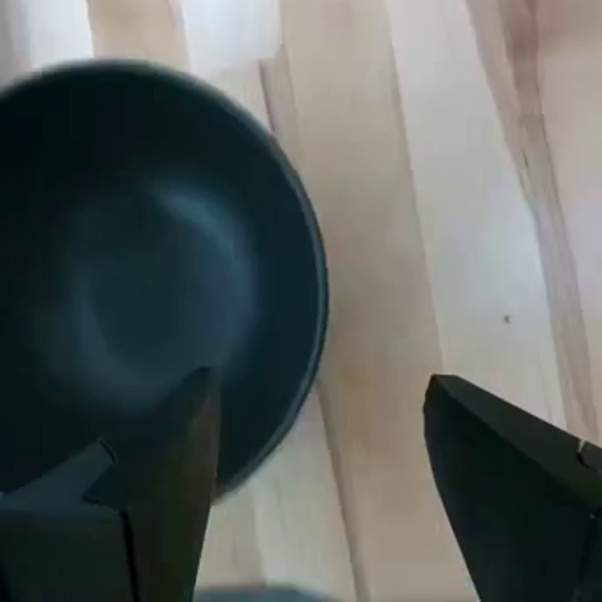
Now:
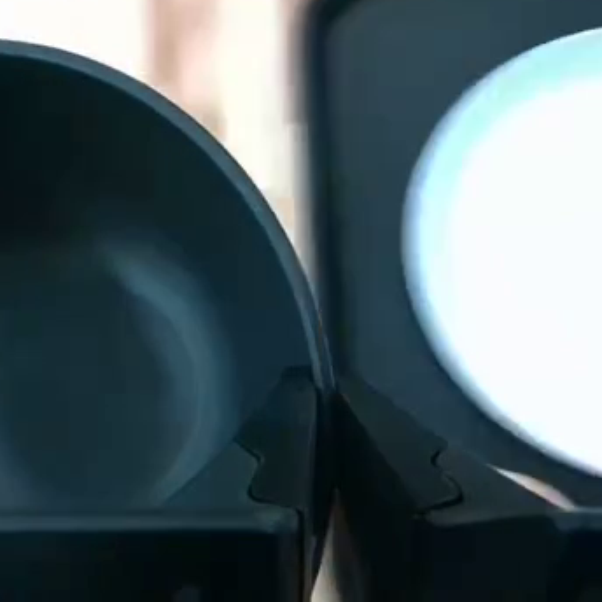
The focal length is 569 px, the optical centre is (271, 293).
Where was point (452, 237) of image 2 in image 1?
out of view
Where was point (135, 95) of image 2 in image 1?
moved
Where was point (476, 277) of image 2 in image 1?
out of view
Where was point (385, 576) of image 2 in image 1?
on the gripper
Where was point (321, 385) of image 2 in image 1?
on the gripper
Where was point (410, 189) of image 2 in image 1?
out of view
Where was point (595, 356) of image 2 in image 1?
out of view
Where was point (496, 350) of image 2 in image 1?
out of view
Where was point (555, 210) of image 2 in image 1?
out of view
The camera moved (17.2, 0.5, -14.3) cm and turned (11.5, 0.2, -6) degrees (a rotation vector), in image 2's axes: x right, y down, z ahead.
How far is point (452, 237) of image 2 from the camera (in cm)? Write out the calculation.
Match in image 1: out of view, so can't triangulate
Estimated depth ≈ 33.4 cm
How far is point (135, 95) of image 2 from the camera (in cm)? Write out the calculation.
Match in image 1: it moved, so can't triangulate
Estimated depth ≈ 10.4 cm
